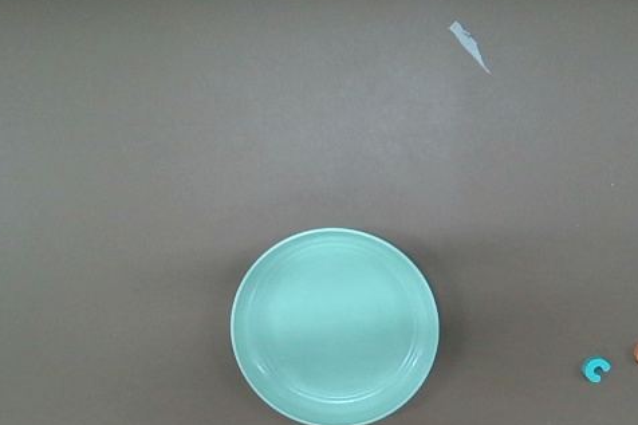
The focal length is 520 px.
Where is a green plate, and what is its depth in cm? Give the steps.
Pixel: (335, 317)
Edge pixels: (231, 329), (438, 329)
Apparent size = 438 - 231 = 207 px
Real size ≈ 19.8 cm
Distance from the camera = focal length · real size / apparent size = 520 · 19.8 / 207 = 49.7 cm
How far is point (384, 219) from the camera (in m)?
0.498
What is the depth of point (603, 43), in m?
0.461
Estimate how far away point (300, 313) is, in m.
0.511
